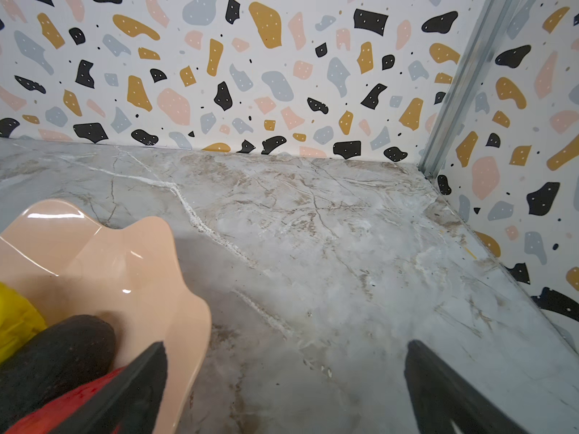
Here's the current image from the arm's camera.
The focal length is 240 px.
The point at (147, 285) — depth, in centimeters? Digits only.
18.3
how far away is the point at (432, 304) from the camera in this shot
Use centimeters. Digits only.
23.7
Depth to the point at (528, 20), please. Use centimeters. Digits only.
32.8
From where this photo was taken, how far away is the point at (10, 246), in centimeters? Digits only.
18.3
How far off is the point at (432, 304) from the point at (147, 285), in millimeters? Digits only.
252
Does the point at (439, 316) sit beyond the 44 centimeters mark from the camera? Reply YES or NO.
NO
